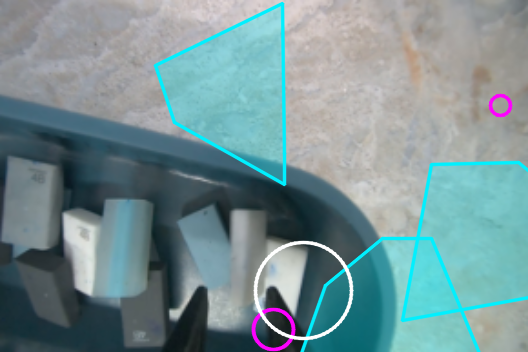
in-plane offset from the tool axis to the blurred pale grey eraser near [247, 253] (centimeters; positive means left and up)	[0, 1]
